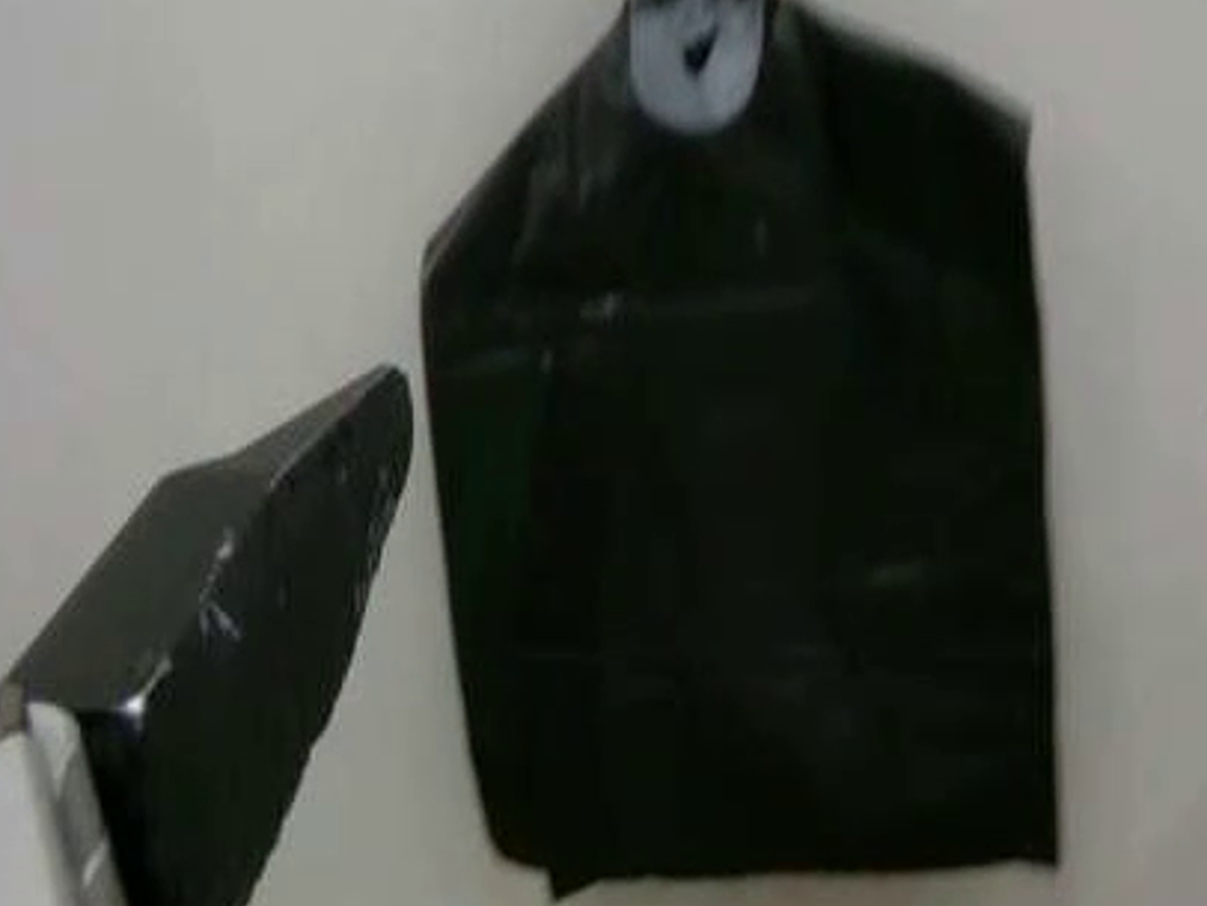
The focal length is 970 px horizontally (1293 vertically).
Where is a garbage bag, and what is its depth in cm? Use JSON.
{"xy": [732, 307], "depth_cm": 47.4}
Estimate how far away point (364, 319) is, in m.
0.548
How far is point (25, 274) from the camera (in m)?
0.568
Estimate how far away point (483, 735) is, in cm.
52.6
